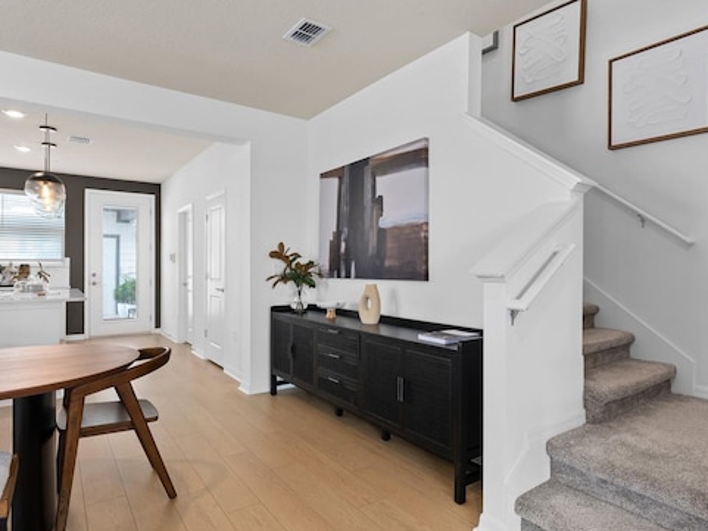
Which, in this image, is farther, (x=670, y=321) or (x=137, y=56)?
(x=137, y=56)

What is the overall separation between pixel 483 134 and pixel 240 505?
2508mm

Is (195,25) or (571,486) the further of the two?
(195,25)

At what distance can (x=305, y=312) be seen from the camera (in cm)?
455

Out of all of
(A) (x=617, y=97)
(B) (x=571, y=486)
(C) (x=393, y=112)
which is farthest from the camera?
(C) (x=393, y=112)

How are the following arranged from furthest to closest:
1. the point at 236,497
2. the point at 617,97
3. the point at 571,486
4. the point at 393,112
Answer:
the point at 393,112, the point at 617,97, the point at 236,497, the point at 571,486

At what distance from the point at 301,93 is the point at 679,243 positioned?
3.21 m

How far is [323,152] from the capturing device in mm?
4730

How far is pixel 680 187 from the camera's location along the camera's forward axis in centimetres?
281

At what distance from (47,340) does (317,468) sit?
3.37m

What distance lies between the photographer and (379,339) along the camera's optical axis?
3123 mm

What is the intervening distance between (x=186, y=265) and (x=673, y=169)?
21.2 ft

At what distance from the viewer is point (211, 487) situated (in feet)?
8.86

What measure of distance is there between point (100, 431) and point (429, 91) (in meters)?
2.89

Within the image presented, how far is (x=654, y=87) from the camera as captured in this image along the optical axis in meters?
2.88

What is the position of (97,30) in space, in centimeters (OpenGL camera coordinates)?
(-162, 151, -320)

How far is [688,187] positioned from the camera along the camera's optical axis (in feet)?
9.11

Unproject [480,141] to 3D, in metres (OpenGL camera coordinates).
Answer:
(0.81, 0.79, -2.95)

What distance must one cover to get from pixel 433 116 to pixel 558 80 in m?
1.05

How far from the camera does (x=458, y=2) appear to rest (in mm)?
2729

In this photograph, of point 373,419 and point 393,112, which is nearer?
point 373,419

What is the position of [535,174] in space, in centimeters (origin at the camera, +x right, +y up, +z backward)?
(103, 52, -260)

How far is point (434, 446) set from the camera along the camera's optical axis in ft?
8.61
